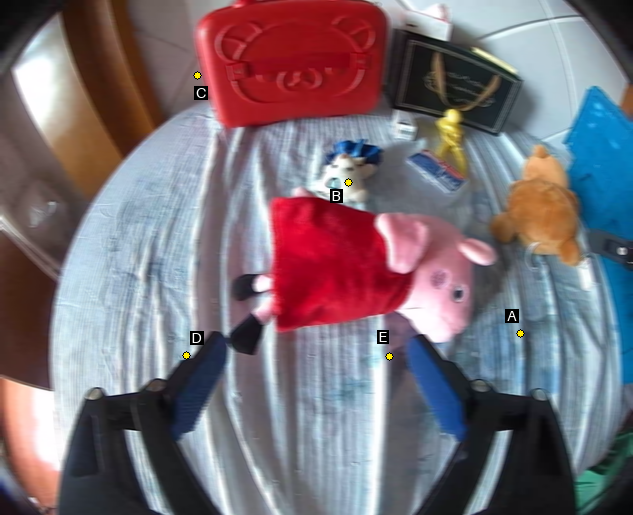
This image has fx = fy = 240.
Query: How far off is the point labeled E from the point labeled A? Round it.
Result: 18 cm
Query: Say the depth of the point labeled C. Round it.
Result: 42 cm
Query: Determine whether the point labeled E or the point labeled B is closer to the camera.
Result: the point labeled E
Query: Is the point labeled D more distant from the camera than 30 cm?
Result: no
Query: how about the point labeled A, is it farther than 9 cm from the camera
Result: yes
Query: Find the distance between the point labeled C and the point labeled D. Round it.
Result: 64 cm
